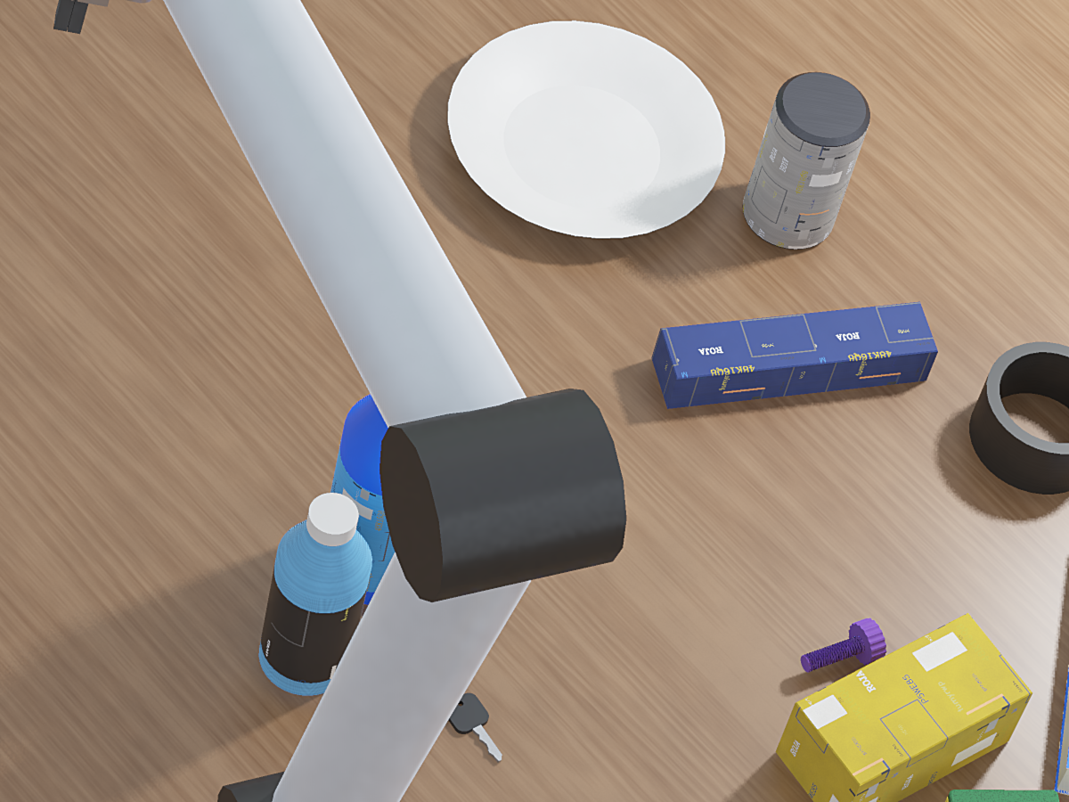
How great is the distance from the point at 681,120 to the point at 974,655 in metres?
0.496

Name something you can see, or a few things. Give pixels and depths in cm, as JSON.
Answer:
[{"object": "bolt", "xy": [857, 645], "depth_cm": 247.5}, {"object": "can", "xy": [805, 159], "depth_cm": 260.4}]

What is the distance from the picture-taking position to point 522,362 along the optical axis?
2592mm

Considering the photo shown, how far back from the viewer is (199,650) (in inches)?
95.21

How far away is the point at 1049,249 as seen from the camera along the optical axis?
8.938 feet

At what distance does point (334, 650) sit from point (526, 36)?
56.2 cm

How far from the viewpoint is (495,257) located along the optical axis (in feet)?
8.665

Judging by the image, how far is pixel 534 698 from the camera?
2.436 meters

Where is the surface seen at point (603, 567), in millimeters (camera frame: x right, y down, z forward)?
(45, 109, 2504)

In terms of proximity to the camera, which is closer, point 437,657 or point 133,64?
point 437,657

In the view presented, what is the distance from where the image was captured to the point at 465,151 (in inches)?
104.86

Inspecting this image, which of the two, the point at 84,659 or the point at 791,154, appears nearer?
the point at 84,659

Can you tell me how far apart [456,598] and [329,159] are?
23.4 cm

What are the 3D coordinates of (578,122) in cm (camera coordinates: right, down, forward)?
(3.1, -19.8, 272.0)

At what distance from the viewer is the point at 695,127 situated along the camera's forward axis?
2.717 metres

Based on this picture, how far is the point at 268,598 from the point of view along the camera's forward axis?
2375 millimetres

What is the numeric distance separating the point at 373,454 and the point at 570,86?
49.0 cm

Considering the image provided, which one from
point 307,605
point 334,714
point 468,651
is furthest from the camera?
point 307,605
